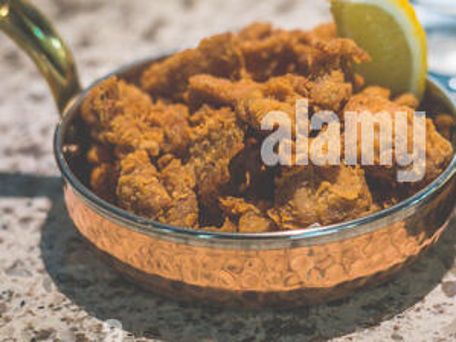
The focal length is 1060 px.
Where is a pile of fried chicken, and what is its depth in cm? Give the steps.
Position in the image: (221, 133)
Endpoints: (90, 139), (450, 127)
Span in pixels = sqrt((450 - 90)^2 + (139 - 127)^2) = 360 px
Actual span ≈ 11.9 cm
Depth = focal length * actual span / span in pixels = 1060 * 11.9 / 360 = 35.0 cm
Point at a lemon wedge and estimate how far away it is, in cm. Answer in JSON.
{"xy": [380, 29], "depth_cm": 37.3}
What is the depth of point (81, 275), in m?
0.361
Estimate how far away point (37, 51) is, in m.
0.381
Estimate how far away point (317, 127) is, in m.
0.345
